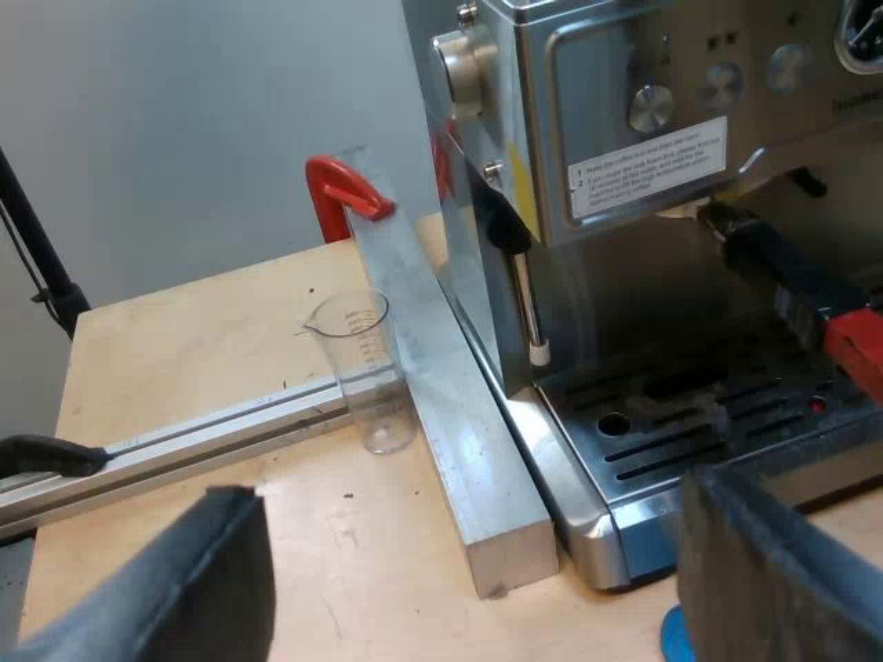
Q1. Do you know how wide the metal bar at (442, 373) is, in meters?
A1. It's about 0.050 meters across.

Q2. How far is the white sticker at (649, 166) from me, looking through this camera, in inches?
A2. Somewhere near 13.7 inches.

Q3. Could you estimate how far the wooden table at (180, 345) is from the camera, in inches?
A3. Depth: 29.7 inches.

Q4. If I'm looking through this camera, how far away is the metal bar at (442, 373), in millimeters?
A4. 582 millimeters, roughly.

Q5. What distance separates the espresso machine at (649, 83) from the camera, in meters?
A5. Depth: 0.325 meters.

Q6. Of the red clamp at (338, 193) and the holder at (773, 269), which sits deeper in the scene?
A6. The red clamp, it's more distant.

